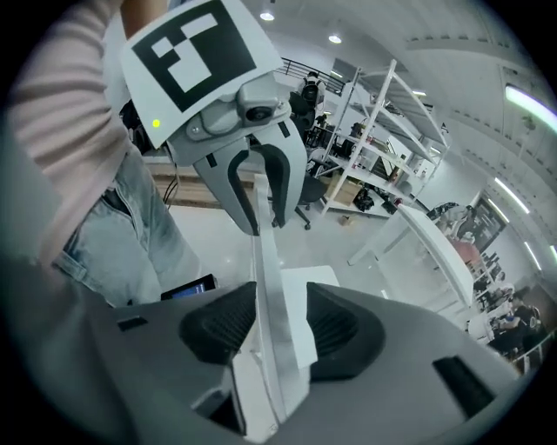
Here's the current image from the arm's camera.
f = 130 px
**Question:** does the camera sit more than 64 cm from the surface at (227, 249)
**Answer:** Yes.

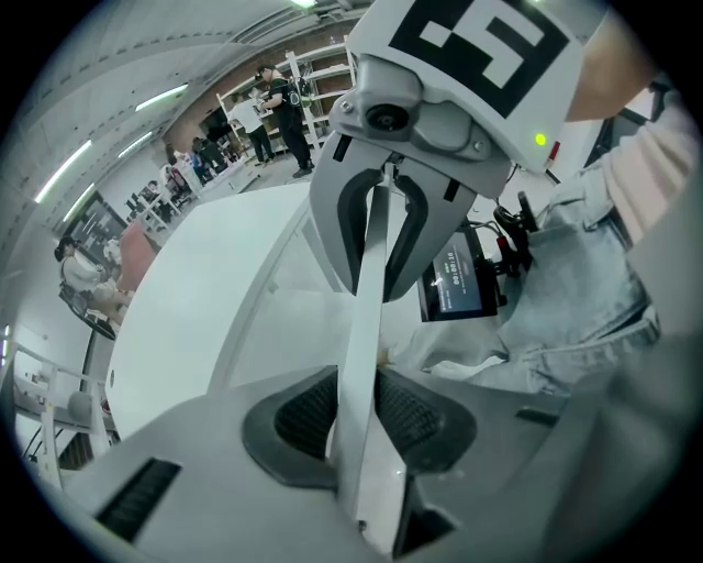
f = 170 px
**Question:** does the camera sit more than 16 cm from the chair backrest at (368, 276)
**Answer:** No.

